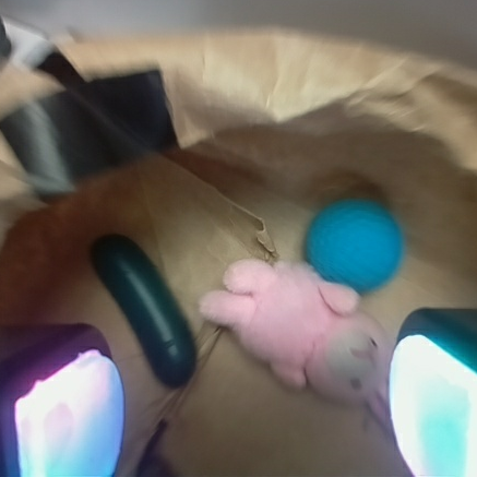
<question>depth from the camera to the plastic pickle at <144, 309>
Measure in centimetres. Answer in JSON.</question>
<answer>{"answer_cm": 15.1}</answer>
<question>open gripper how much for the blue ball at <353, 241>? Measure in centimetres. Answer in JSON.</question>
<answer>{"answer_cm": 3.9}</answer>
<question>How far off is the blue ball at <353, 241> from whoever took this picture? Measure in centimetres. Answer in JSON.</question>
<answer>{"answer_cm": 14.2}</answer>
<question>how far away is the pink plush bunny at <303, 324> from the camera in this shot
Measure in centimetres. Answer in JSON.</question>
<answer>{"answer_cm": 13.8}</answer>
